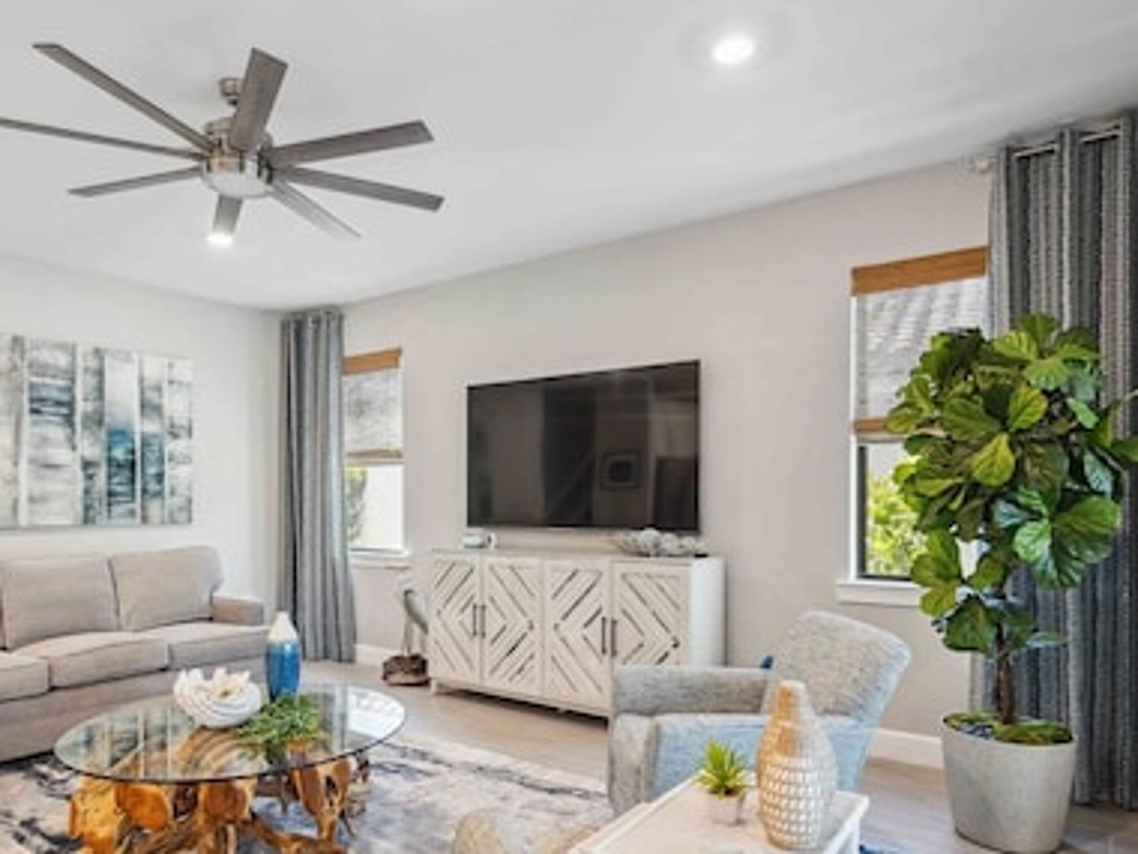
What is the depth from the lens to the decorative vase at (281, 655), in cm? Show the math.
Edge pixels: (282, 610), (282, 699)
Actual size across the view ≈ 32.7 cm
Apparent size = 699 - 610 = 89 px
Focal length ≈ 820 px
Depth = focal length * actual size / apparent size = 820 * 32.7 / 89 = 301.3 cm
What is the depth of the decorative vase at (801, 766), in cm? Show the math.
Edge pixels: (794, 680), (794, 851)
Actual size across the view ≈ 34.0 cm
Apparent size = 851 - 680 = 171 px
Depth = focal length * actual size / apparent size = 820 * 34.0 / 171 = 163.0 cm
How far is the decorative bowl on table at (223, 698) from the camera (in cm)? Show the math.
Edge pixels: (171, 698), (264, 698)
Actual size across the view ≈ 31.5 cm
Apparent size = 264 - 171 = 93 px
Depth = focal length * actual size / apparent size = 820 * 31.5 / 93 = 277.7 cm
